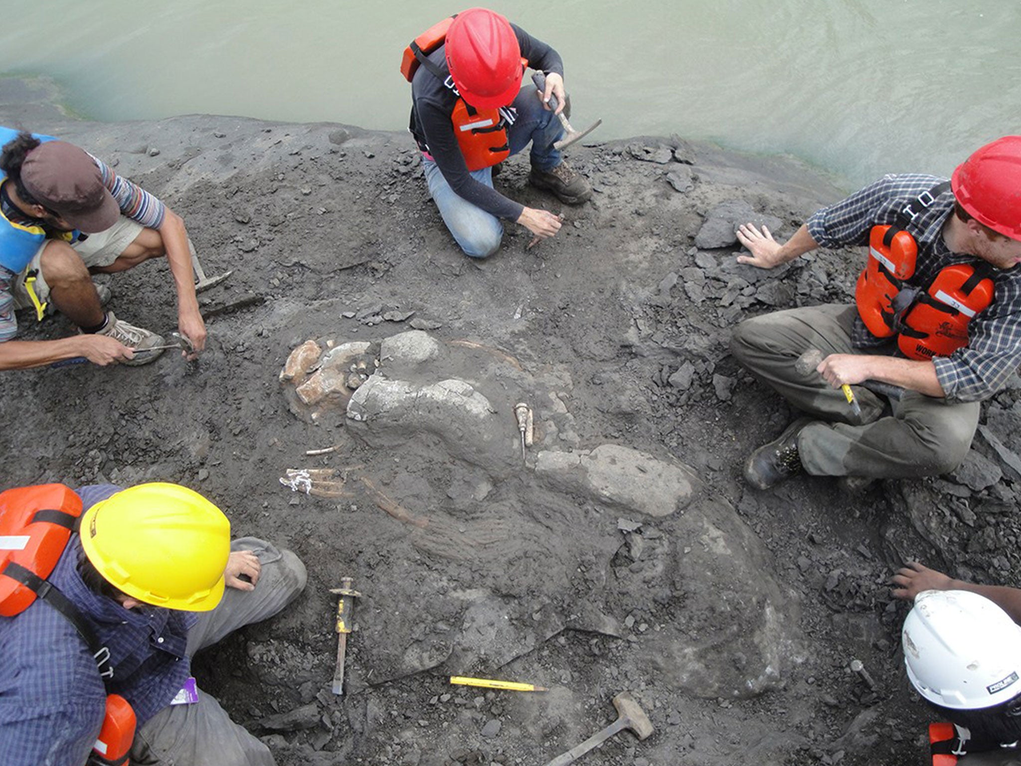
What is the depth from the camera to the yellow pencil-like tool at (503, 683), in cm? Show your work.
Edge pixels: (449, 679), (546, 690)
Physical size parallel to the image plane ~ 37.4 cm
Size in pixels = sqrt((546 - 449)**2 + (690 - 679)**2) = 98 px
Focal length ~ 680 px
Distance = focal length * physical size / size in pixels = 680 * 37.4 / 98 = 259.5 cm
